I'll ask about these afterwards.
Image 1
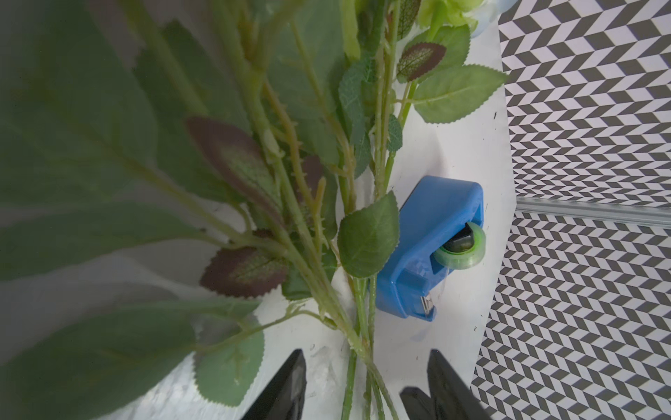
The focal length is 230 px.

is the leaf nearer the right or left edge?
right
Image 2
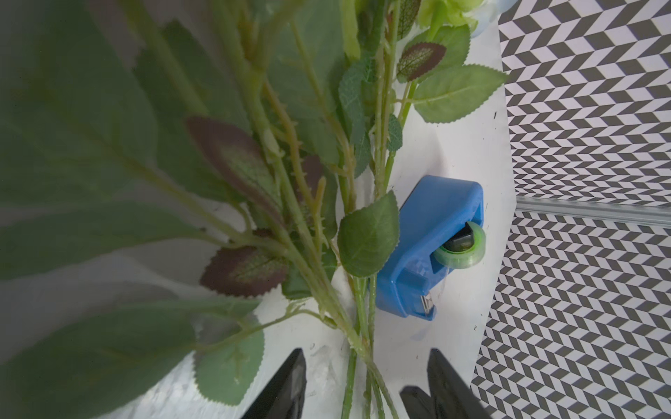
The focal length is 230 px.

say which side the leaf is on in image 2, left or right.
right
